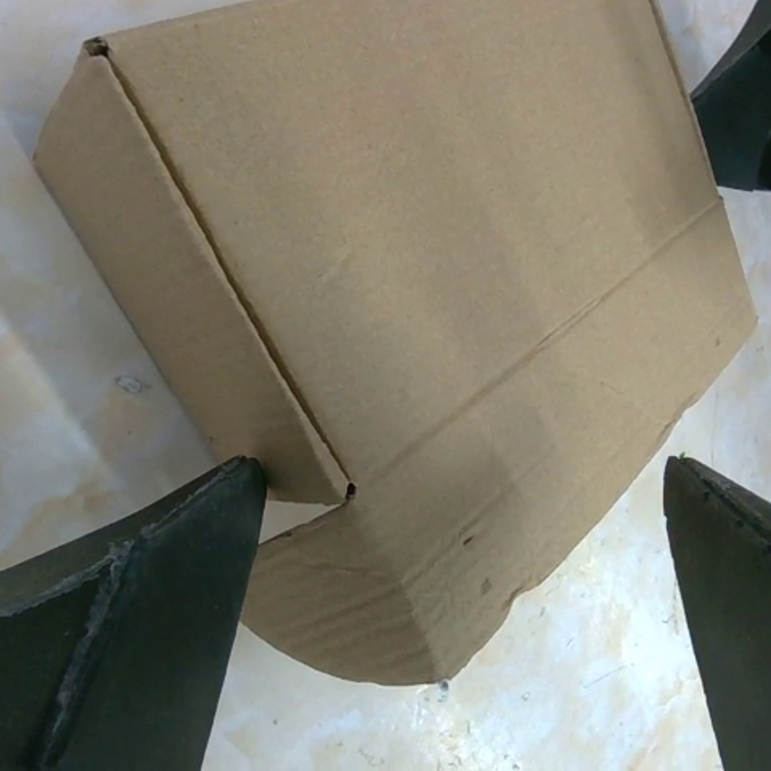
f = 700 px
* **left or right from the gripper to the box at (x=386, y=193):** left
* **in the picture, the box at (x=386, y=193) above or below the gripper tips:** above
